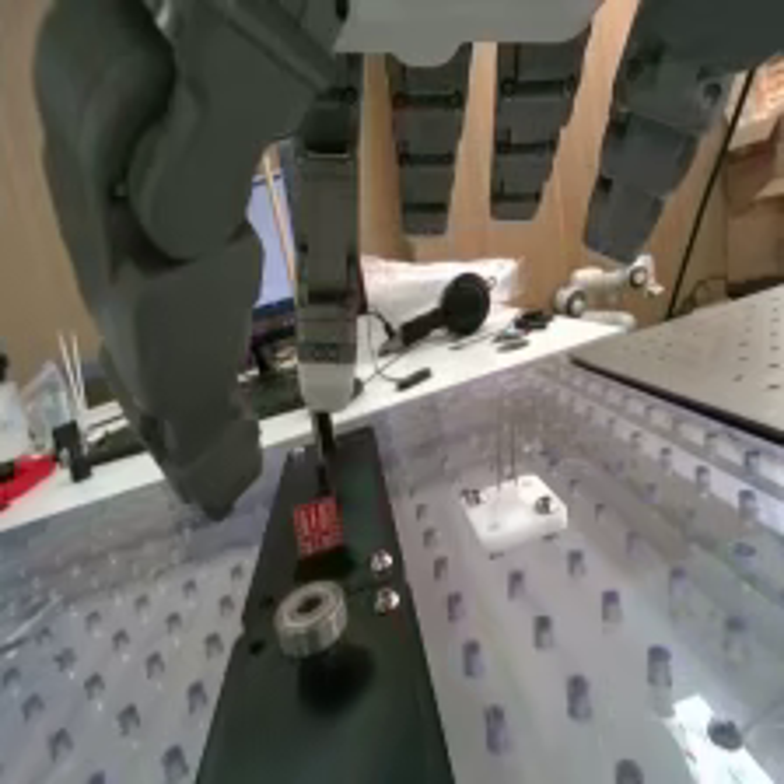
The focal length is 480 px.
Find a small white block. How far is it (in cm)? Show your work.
Position in the image: (512, 516)
Edges: (473, 527), (559, 498)
Apparent size = sqrt((559 - 473)^2 + (527 - 498)^2) = 91 px
Physical size: about 3.9 cm
Depth = focal length * physical size / apparent size = 480 * 3.9 / 91 = 20.6 cm
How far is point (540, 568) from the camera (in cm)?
18.6
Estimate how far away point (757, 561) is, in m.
0.160
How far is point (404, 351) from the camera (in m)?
1.042
